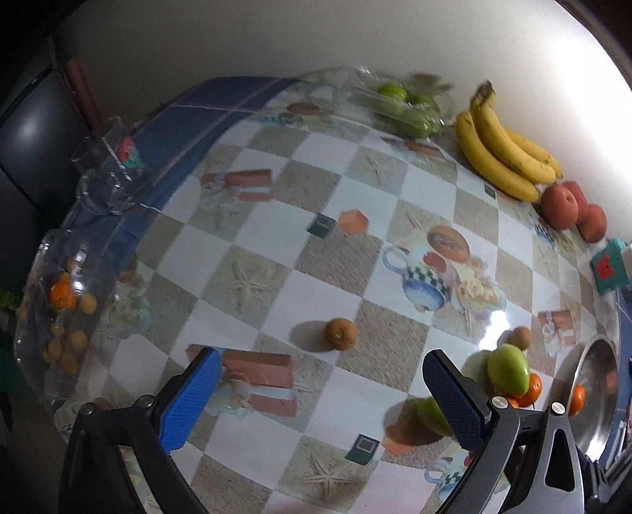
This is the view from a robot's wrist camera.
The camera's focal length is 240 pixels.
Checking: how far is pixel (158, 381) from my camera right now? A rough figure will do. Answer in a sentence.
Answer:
It's about 17 centimeters away.
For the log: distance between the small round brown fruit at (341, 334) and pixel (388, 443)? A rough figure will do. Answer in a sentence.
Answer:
I'd say 10 centimeters.
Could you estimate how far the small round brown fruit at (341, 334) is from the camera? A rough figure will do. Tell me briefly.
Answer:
17 centimeters, roughly.
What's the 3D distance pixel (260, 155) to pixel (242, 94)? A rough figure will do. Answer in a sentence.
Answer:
I'd say 23 centimeters.
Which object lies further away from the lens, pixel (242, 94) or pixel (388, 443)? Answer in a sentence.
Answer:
Pixel (242, 94) lies farther out.
